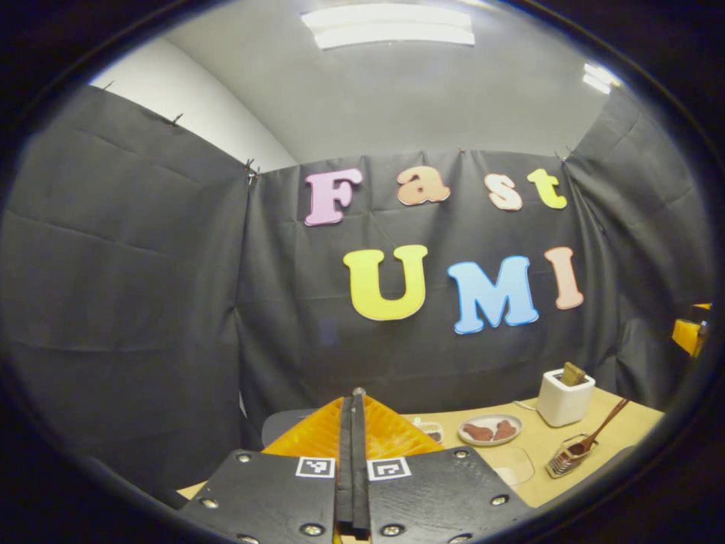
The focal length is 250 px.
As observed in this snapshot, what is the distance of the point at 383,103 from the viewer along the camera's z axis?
2051mm

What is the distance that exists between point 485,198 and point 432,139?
213.3 cm

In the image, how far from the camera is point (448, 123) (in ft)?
7.211

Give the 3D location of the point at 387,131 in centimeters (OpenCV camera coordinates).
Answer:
(32.0, -198.1, 251.2)

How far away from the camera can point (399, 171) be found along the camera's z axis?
117.9 cm

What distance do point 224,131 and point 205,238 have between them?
1678mm

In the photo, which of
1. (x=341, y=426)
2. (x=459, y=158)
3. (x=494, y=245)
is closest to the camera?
(x=341, y=426)

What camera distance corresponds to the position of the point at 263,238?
1149 mm

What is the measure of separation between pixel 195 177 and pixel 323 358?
1.150 metres

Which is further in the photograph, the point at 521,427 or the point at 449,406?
the point at 449,406

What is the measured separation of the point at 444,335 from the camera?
88.7 centimetres

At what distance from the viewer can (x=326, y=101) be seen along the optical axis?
2060 mm

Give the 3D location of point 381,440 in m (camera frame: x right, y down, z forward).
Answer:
(0.009, 0.083, 0.080)

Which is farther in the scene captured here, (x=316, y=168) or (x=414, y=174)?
(x=316, y=168)

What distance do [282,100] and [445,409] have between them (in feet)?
11.013

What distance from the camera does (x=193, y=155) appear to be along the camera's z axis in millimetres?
870

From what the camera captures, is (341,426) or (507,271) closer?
(341,426)

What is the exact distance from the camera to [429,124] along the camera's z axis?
7.484 feet

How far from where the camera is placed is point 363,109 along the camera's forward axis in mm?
2184

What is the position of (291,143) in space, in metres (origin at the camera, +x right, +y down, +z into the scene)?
(-0.985, -2.050, 2.846)

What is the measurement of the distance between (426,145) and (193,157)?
2.743 meters

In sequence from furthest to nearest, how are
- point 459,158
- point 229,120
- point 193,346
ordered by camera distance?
point 229,120, point 459,158, point 193,346

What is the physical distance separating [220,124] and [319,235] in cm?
189.8
